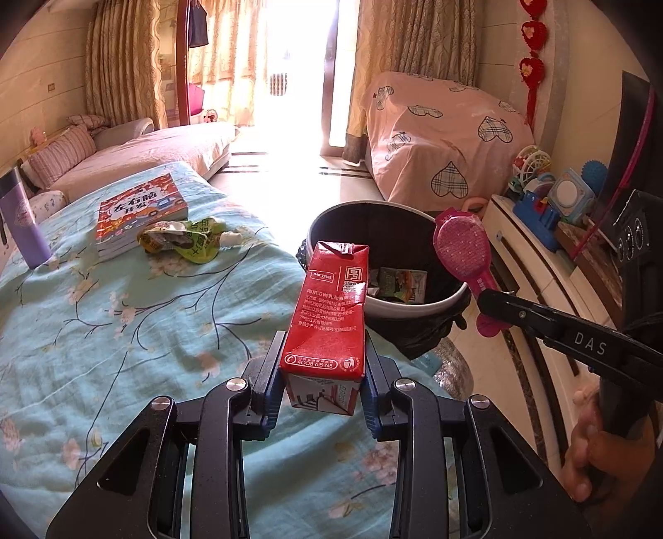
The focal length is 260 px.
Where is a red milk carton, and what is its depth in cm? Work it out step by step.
Position in the image: (332, 315)
Edges: (290, 324), (364, 330)
Size in the image = sqrt((364 - 290)**2 + (330 - 324)**2) = 74 px
True size ~ 3.1 cm
Distance = focal length * true size / size in the image = 260 * 3.1 / 74 = 10.9 cm
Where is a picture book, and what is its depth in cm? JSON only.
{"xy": [137, 216], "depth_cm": 31.0}
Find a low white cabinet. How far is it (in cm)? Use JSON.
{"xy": [539, 270], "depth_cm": 70.0}
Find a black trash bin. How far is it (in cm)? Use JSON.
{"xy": [414, 309], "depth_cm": 21.5}
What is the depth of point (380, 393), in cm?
7.5
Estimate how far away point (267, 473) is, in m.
0.131
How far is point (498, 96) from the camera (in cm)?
111.0
